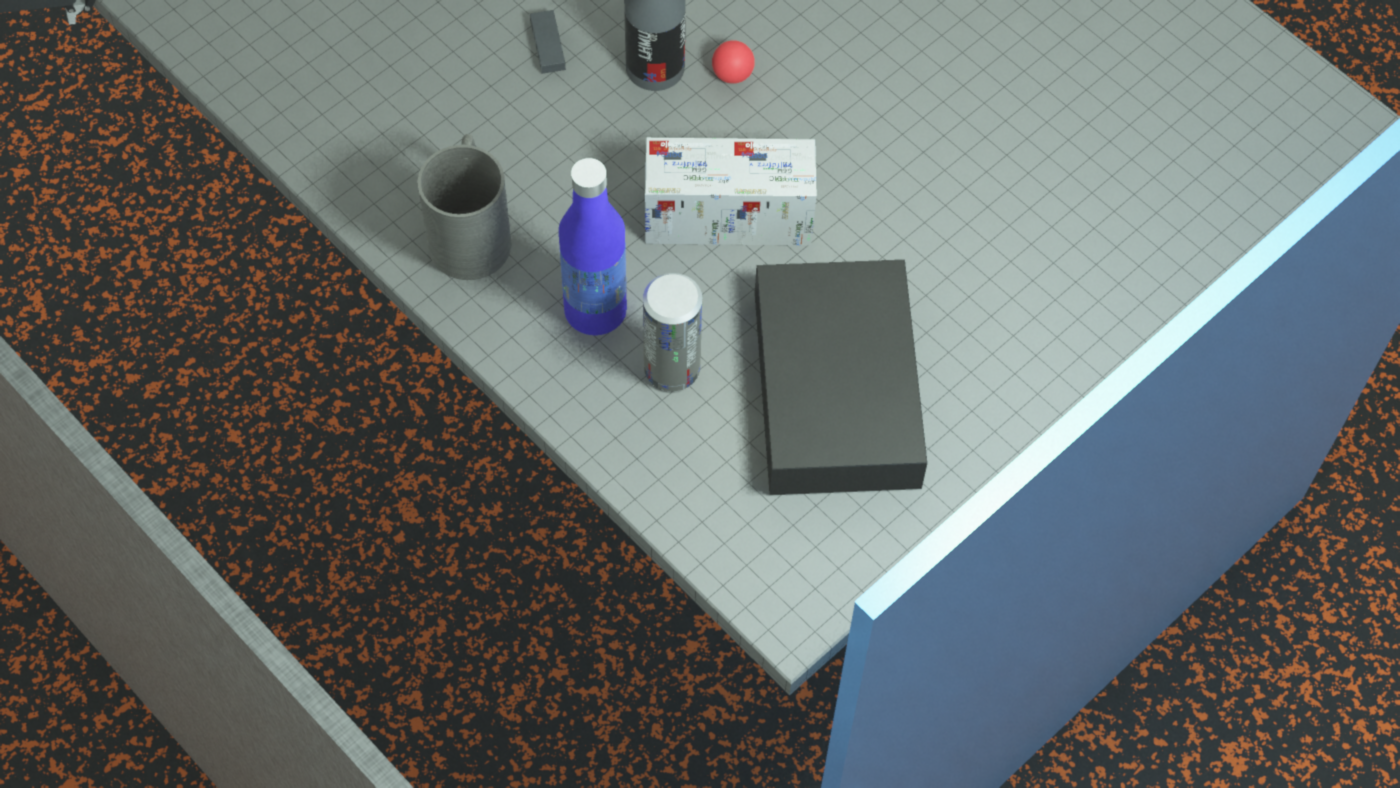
spatial distance the can at [672, 331] to the box at [839, 378]: 17cm
camera-to-box at [839, 378] distance: 213cm
the point at [557, 46] distance from viewpoint: 236cm
the block at [547, 41] range from camera: 236cm
the point at [683, 356] distance from the block at [547, 41]: 42cm
lens-to-can at [672, 331] distance: 208cm
est. distance the point at [1077, 553] to the point at [557, 46]: 73cm
